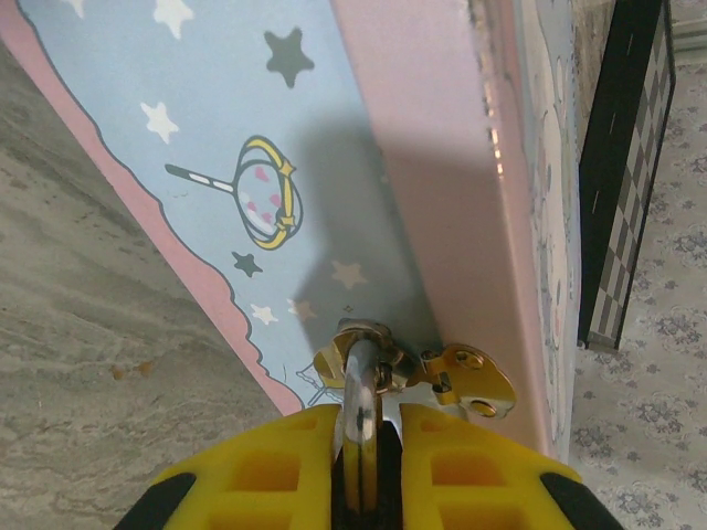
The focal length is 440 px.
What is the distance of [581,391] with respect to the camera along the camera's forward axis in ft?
1.964

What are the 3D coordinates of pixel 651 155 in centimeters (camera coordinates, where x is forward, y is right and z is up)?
(50.2, 34.3, 13.0)

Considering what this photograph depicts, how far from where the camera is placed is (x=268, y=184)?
70 mm

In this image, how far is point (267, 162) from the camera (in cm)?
6.7

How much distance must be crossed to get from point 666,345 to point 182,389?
0.627 metres

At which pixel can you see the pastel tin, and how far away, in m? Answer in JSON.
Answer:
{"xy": [276, 133], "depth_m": 0.062}

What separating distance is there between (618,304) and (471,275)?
50.4cm

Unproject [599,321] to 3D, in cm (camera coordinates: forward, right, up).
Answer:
(42.1, 23.5, -5.5)

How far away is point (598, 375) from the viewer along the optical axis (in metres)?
0.594

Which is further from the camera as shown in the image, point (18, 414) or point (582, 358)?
point (582, 358)

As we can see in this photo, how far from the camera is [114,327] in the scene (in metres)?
0.117

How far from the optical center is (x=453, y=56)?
47 millimetres

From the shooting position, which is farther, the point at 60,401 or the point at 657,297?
the point at 657,297

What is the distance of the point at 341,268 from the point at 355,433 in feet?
0.090

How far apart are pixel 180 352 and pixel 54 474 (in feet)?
0.140

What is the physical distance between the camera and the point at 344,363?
0.273 ft

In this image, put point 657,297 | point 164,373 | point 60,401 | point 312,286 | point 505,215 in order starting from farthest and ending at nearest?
point 657,297, point 164,373, point 60,401, point 312,286, point 505,215

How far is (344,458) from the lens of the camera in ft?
0.218
